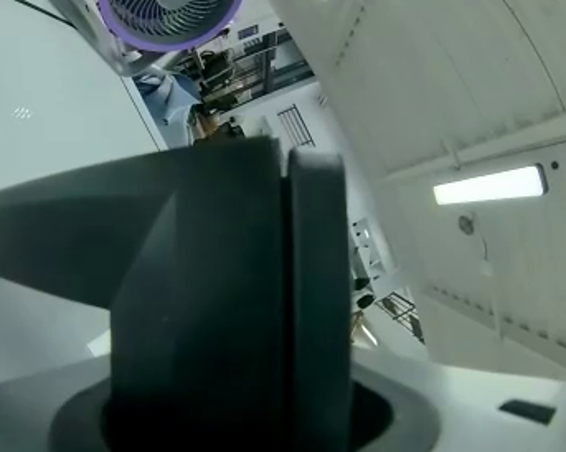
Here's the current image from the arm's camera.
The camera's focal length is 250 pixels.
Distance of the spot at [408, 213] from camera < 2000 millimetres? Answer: No
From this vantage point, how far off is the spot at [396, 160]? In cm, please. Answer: Around 342.3 centimetres.
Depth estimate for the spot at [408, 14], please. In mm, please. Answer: Maybe 1896 millimetres.
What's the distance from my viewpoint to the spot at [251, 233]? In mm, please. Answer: Its depth is about 60 millimetres.
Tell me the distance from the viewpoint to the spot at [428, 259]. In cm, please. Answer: About 359.7 centimetres.
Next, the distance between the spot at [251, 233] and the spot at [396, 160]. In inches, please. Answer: I'd say 151.7 inches.
